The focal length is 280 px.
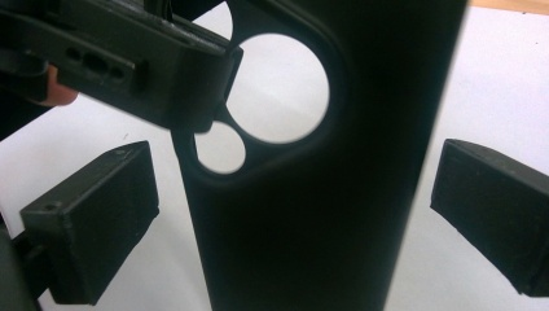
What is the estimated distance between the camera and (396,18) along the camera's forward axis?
0.201ft

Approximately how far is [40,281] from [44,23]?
0.177 ft

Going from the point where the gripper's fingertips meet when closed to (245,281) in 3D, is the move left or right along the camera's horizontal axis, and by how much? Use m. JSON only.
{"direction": "left", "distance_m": 0.020}

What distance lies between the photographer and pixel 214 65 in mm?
68

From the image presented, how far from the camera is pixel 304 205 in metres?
0.091

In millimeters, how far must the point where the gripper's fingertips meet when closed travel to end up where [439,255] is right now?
120

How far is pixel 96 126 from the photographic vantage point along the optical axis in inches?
12.94

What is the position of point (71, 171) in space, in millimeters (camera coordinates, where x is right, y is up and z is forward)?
(-208, -17, 288)

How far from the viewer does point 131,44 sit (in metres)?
0.063

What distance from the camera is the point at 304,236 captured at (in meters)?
0.097

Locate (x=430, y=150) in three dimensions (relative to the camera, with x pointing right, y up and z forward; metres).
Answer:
(0.121, 0.003, 0.216)

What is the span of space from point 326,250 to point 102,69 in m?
0.086

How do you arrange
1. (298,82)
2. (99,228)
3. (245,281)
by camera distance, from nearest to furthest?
(99,228) < (245,281) < (298,82)

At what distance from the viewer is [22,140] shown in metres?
0.344

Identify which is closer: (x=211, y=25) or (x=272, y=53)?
(x=272, y=53)

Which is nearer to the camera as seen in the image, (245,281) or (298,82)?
(245,281)

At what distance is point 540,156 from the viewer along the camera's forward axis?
7.64 inches

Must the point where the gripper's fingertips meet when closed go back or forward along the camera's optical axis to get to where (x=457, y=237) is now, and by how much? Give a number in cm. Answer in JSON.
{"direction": "forward", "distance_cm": 6.0}

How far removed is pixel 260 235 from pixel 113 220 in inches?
1.90

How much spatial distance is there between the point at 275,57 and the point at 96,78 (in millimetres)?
295

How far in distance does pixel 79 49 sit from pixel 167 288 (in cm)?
17.4

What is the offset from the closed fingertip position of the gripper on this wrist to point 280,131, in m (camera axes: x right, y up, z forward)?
(-0.003, 0.028, 0.149)

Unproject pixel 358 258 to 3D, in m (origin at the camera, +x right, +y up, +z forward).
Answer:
(0.029, -0.036, 0.098)

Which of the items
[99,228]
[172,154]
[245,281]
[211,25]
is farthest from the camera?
[211,25]

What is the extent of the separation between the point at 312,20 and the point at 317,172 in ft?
0.137

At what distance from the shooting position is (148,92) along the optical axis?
0.068m

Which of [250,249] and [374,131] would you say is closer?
[374,131]
